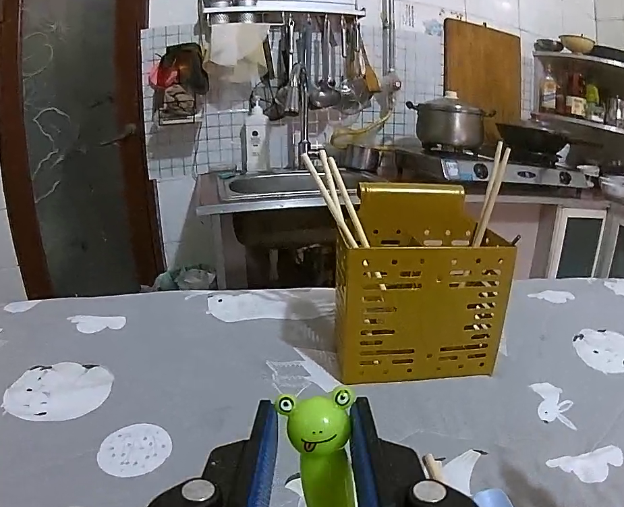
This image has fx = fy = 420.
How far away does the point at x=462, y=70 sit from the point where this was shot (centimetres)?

161 centimeters

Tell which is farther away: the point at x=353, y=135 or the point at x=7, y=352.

the point at x=353, y=135

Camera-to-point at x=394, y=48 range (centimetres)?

153 centimeters

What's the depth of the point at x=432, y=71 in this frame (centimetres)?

160 centimeters

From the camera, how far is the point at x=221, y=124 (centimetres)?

148 centimeters

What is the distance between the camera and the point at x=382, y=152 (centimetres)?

158 centimeters

